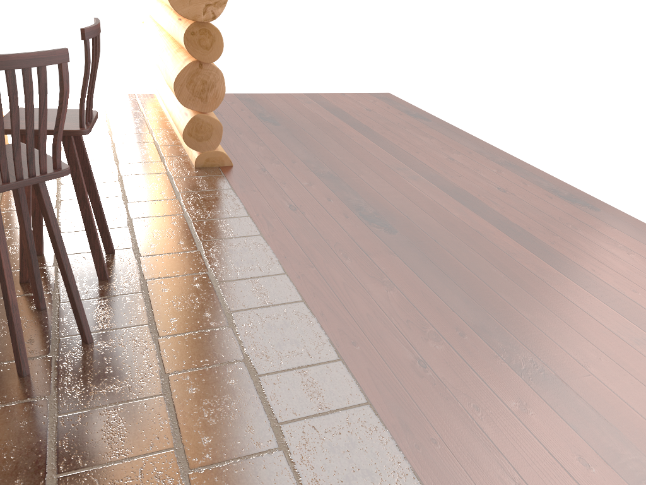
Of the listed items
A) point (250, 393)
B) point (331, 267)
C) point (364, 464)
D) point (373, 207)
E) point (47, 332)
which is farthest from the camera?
point (373, 207)

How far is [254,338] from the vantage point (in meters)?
2.75

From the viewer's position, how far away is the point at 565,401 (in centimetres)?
253

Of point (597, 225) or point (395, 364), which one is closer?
point (395, 364)

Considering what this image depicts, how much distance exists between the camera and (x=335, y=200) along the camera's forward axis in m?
4.37

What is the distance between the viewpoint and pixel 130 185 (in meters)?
4.30

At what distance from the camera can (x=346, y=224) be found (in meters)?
4.00

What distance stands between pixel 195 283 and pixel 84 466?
1.28m

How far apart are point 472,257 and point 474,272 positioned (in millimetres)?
205

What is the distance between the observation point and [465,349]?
281 cm

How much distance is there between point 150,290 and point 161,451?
1131 mm

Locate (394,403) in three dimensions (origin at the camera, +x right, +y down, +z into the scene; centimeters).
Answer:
(31, 70, 243)

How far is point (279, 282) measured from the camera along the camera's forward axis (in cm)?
323

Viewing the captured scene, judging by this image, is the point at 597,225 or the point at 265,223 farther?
the point at 597,225

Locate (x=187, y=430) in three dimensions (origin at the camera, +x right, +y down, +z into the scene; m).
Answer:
(-0.53, 0.74, 2.20)

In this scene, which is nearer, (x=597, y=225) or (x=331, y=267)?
(x=331, y=267)

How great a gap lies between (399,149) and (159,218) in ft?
9.02

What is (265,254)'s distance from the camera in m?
3.51

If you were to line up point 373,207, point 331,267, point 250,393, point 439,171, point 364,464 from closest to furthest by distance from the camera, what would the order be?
point 364,464 < point 250,393 < point 331,267 < point 373,207 < point 439,171

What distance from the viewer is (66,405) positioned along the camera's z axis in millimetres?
2262

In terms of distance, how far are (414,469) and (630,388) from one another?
1241 mm

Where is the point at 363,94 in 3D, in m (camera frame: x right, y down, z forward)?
(0.57, -2.07, 7.81)

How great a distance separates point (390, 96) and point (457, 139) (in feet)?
6.30
